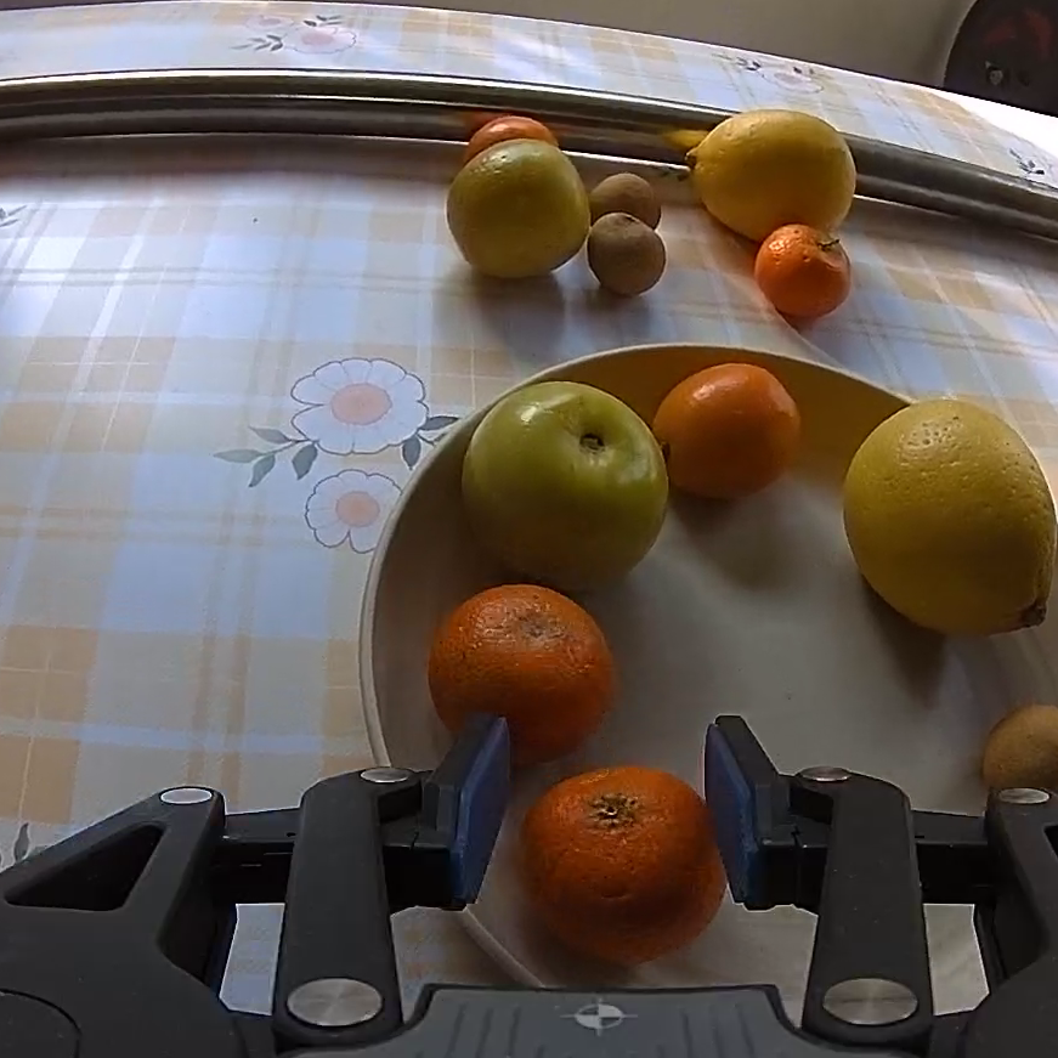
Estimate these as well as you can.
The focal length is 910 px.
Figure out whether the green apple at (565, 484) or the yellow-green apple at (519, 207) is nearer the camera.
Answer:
The green apple.
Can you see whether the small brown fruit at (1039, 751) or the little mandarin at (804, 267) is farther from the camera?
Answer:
The little mandarin.
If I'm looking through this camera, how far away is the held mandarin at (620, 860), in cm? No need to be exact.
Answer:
13 cm.
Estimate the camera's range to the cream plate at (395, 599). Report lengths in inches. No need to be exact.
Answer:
8 in.
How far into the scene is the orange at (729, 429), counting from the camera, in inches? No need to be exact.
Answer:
10 in.
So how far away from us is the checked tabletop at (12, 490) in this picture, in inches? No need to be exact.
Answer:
9 in.
